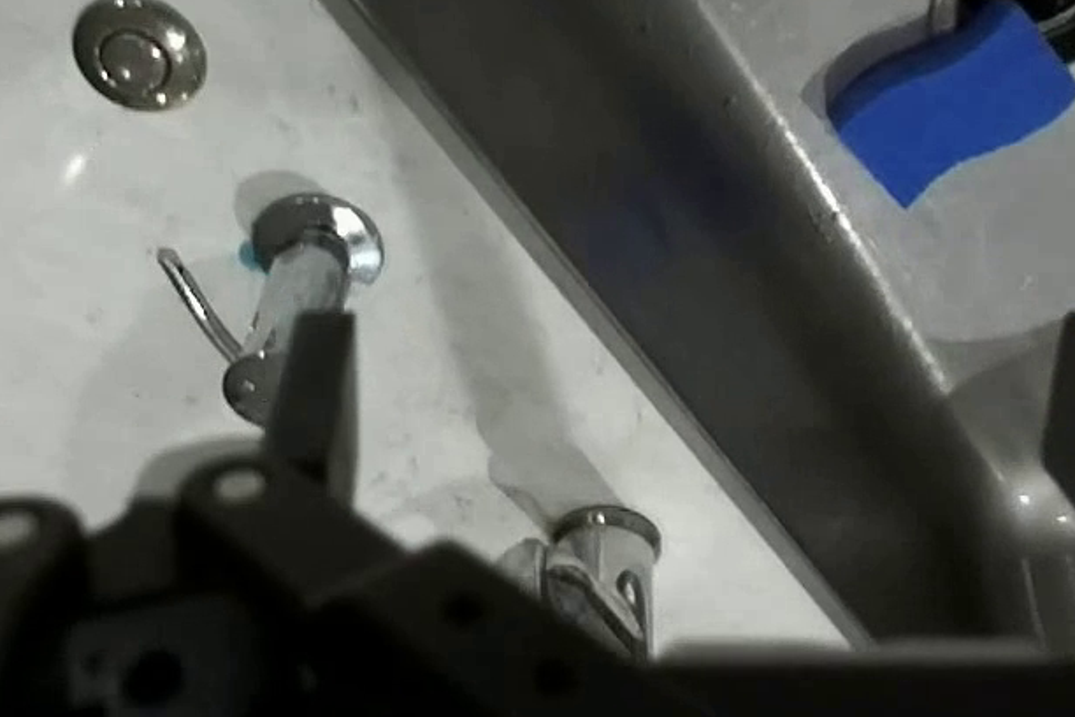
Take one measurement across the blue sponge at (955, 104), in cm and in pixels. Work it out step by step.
Real size ~ 6.9 cm
Endpoints: (921, 45), (983, 153)
Size in the image = sqrt((983 - 921)**2 + (153 - 45)**2) = 125 px
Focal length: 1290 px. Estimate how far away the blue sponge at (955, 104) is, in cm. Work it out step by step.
Distance from the camera = focal length * real size / size in the image = 1290 * 6.9 / 125 = 71.2 cm
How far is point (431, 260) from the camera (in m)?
0.500
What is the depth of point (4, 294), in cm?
53.2
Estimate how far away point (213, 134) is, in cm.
47.2
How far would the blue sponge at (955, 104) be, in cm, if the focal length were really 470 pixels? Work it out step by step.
Distance from the camera = focal length * real size / size in the image = 470 * 6.9 / 125 = 25.9 cm
